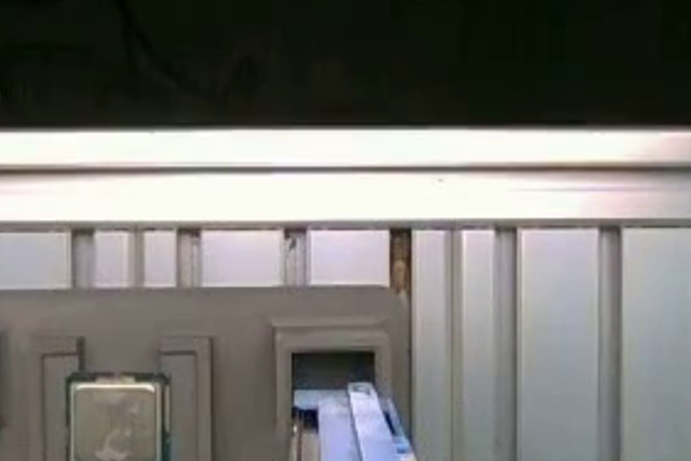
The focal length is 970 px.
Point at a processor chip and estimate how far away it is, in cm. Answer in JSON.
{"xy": [118, 425], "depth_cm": 34.4}
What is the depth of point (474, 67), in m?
1.205
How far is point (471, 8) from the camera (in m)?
1.202
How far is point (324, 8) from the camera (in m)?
1.198
